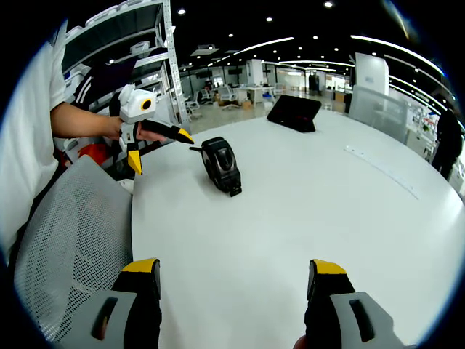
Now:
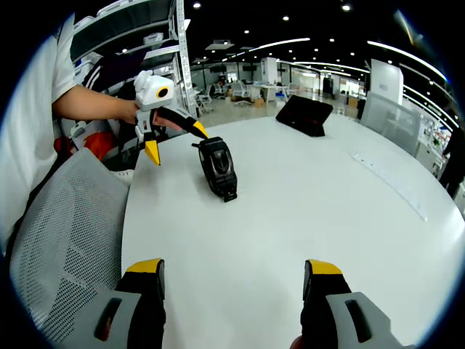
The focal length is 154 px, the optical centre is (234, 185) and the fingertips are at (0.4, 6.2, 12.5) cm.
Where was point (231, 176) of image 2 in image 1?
[235, 172]
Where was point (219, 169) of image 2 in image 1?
[224, 166]
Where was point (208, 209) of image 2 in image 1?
[214, 206]
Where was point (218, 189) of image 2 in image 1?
[223, 185]
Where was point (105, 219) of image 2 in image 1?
[111, 226]
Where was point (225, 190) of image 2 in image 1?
[230, 186]
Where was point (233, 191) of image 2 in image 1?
[237, 186]
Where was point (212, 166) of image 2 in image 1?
[217, 163]
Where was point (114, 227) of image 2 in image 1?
[121, 234]
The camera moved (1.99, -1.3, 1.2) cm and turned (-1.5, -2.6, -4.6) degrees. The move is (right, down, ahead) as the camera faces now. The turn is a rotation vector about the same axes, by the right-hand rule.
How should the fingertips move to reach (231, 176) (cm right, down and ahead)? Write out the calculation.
In image 1: (235, 172)
Lens distortion: small
Corrected for the turn = (235, 172) rotated by (1.5, 2.6, 4.6) degrees = (243, 168)
Disparity in x = 243 - 231 = 12 px
Pixels from centre = 243 - 234 = 9 px
Depth = (focal length * move right - pixels from centre * move ahead) / disparity = (154 * 1.99 - 9 * 1.2) / 12 = (306.46 - 10.8) / 12 = 295.66 / 12 = 24.6 cm
Right of the camera = (x - centre x) * depth / focal length = (231 - 234) * 24.6 / 154 = -0.5 cm
Down from the camera = (y - centre y) * depth / focal length = (176 - 185) * 24.6 / 154 = -1.4 cm
From the fingertips = (right, down, depth) - fingertips = (-0.5, -1.4, 24.6) - (0.4, 6.2, 12.5) = (-0.9, -7.6, 12.1) cm
Between the fingers? no
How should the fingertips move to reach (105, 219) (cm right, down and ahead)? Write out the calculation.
In image 1: (111, 226)
Lens distortion: too large to triangulate
Depth: about 20.8 cm
Right of the camera: about -24.1 cm
Down from the camera: about 6.3 cm
From the fingertips = (right, down, depth) - fingertips = (-24.1, 6.3, 20.8) - (0.4, 6.2, 12.5) = (-24.5, 0.1, 8.3) cm
Between the fingers? no
